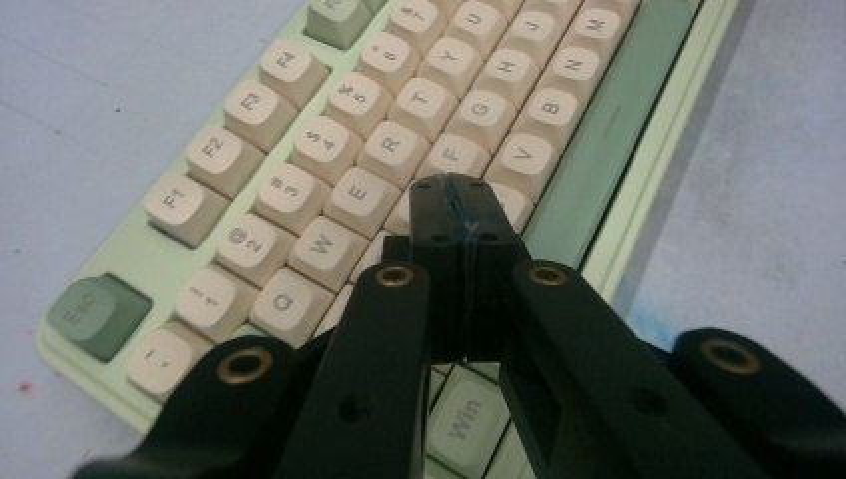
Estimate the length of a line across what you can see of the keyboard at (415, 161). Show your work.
True size ≈ 20.0 cm
Edge pixels: (98, 252), (702, 79)
Size in the image = √((702 − 98)² + (252 − 79)²) = 628 px
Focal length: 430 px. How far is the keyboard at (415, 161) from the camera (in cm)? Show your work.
Distance = focal length × true size / size in the image = 430 × 20.0 / 628 = 13.7 cm
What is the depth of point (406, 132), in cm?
13.3
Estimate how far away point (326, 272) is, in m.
0.119
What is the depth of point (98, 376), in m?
0.118
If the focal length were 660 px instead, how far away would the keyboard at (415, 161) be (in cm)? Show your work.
Distance = focal length × true size / size in the image = 660 × 20.0 / 628 = 21.0 cm
